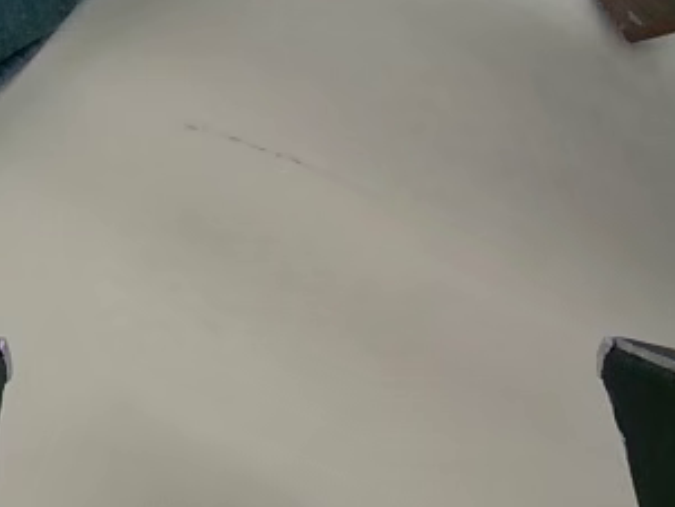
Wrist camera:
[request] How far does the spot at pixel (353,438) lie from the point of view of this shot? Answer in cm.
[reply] ~17.6 centimeters
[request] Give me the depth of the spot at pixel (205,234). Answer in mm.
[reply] ~198 millimeters
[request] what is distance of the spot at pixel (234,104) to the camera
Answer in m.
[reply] ~0.230 meters
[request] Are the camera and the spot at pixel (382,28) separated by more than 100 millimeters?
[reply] yes
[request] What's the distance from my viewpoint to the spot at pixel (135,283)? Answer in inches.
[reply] ~7.2 inches
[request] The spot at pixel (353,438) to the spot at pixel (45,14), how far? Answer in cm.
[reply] ~12.7 centimeters
